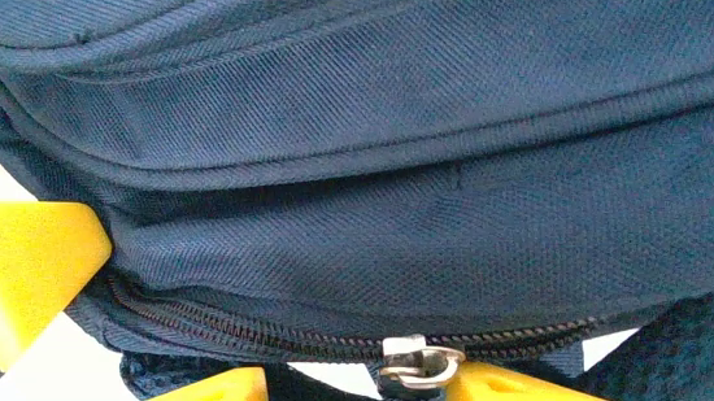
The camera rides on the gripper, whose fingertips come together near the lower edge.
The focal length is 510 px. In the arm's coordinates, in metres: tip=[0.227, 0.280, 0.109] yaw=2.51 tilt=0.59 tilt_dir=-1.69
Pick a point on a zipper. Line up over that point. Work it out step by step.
Zipper: at (257, 332)
Going straight down, the gripper lands at: (360, 383)
Error right in the image ≈ -0.021 m
Error up in the image ≈ 0.010 m
Image right, in the arm's axes = (cos(yaw), sin(yaw)) = (cos(2.51), sin(2.51)) = (-0.807, 0.590)
Image up, in the arm's axes = (-sin(yaw), cos(yaw)) = (-0.590, -0.807)
Move = error right * image right + error up * image up = -0.021 * (-0.807, 0.590) + 0.010 * (-0.590, -0.807) = (0.011, -0.020) m
Goal = tip + move = (0.227, 0.280) + (0.011, -0.020) = (0.238, 0.260) m
Length of the move = sqrt(0.011^2 + (-0.020)^2) = 0.023 m
Lined up before moving (within 0.02 m)? 0.023 >= 0.02, so no
